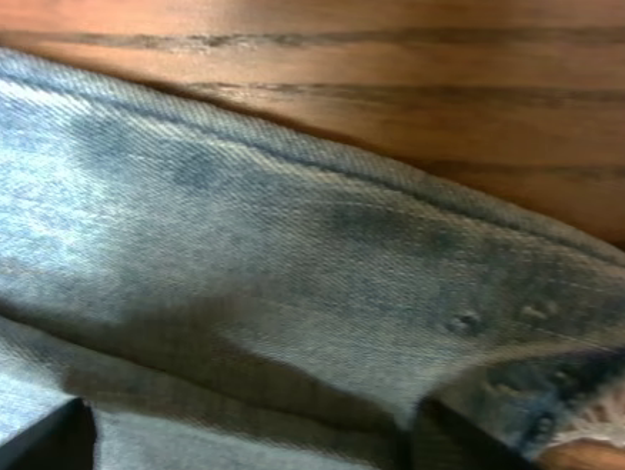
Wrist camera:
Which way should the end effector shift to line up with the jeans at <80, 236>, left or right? left
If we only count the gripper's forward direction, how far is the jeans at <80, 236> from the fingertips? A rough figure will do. ~0.01 meters
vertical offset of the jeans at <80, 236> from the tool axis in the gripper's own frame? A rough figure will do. 0.04 meters up
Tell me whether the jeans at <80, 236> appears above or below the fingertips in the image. above
